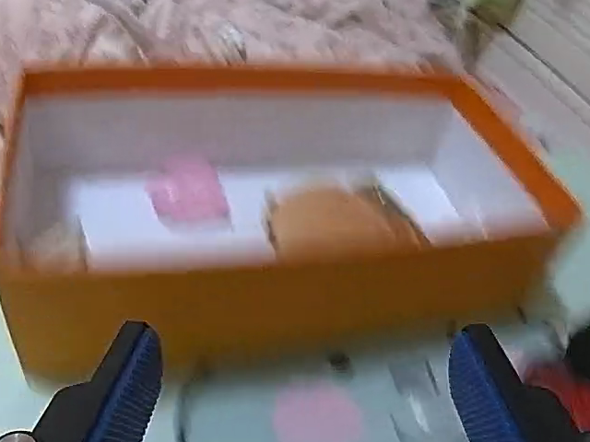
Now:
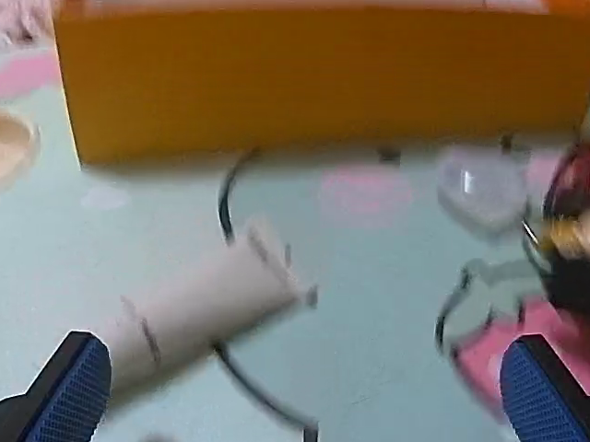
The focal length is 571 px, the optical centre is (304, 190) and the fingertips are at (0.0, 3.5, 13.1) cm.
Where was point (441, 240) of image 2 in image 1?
out of view
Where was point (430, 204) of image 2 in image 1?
[378, 425]
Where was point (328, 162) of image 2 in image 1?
[279, 374]
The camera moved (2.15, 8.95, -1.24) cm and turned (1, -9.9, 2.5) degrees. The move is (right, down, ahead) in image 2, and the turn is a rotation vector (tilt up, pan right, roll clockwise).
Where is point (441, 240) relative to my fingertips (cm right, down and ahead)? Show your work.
In image 1: out of view, so can't triangulate
Depth ~ 19.6 cm
Right of the camera = (x - centre x) * depth / focal length = (441 - 304) * 19.6 / 571 = 4.7 cm
Down from the camera = (y - centre y) * depth / focal length = (240 - 190) * 19.6 / 571 = 1.7 cm
Offset = (right, down, depth) - fingertips = (4.7, 1.7, 19.6) - (0.0, 3.5, 13.1) = (4.7, -1.8, 6.5) cm
Between the fingers? no
